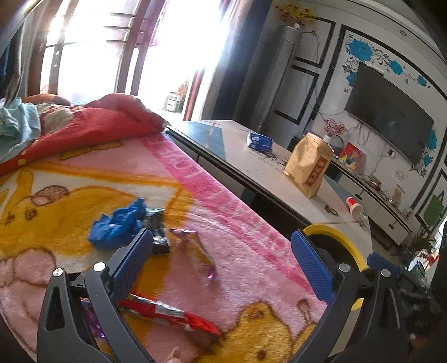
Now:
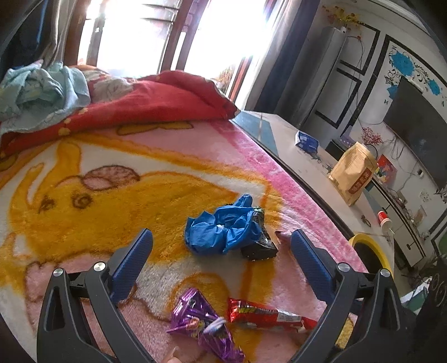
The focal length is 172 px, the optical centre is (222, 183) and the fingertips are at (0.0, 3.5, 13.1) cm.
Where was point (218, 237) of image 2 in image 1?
[105, 232]
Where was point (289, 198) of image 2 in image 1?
[202, 198]
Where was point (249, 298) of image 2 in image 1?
[139, 290]
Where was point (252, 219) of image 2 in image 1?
[135, 218]
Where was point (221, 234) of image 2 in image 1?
[108, 230]
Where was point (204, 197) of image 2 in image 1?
[113, 204]
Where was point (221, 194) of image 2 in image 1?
[129, 200]
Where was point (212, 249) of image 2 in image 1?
[100, 242]
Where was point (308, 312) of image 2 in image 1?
[209, 312]
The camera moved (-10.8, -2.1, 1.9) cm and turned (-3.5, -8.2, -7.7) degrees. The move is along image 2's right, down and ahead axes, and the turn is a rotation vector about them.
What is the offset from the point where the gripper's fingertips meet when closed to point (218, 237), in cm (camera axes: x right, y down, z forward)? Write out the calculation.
Match in image 1: (105, 232)
Lens distortion: too large to triangulate
Depth by eye: about 15.0 cm
Right of the camera = (x - centre x) * depth / focal length = (218 - 222) * 15.0 / 172 = -0.3 cm
Down from the camera = (y - centre y) * depth / focal length = (237 - 183) * 15.0 / 172 = 4.7 cm
From the fingertips = (right, down, depth) - fingertips = (-0.3, 4.7, 15.0) - (0.0, 3.5, 13.1) = (-0.3, 1.2, 1.9) cm
If I closed now, would that point be between the fingertips? no
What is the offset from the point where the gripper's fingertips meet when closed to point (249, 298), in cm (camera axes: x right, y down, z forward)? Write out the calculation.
Match in image 1: (139, 290)
Lens distortion: too large to triangulate
Depth by eye: about 14.0 cm
Right of the camera: about 2.7 cm
Down from the camera: about 11.3 cm
From the fingertips = (right, down, depth) - fingertips = (2.7, 11.3, 14.0) - (0.0, 3.5, 13.1) = (2.7, 7.8, 0.9) cm
If I closed now, would that point be between the fingertips? no
